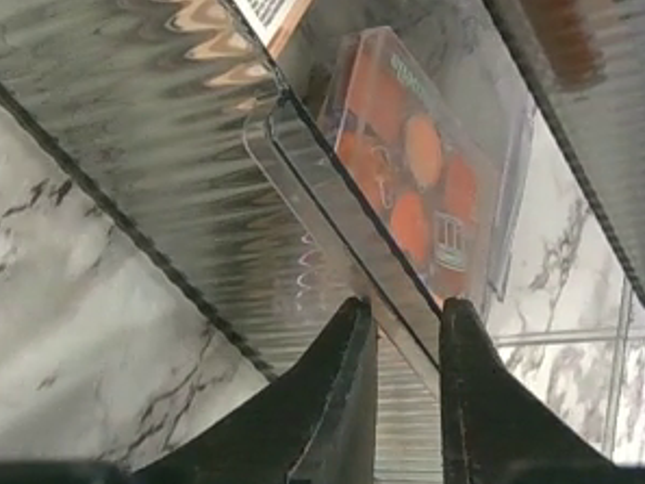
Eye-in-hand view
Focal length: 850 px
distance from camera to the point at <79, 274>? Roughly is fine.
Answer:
That's 16 cm.
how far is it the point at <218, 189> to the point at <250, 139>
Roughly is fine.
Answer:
My estimate is 2 cm.
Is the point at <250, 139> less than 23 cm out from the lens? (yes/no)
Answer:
yes
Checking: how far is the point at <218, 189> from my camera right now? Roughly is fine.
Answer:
It's about 14 cm away.
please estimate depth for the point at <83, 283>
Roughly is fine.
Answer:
I'd say 16 cm.
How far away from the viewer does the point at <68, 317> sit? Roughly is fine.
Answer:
The point at <68, 317> sits about 16 cm away.
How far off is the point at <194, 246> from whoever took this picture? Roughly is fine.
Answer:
Estimated at 16 cm.
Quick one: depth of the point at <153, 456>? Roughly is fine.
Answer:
I'd say 17 cm.
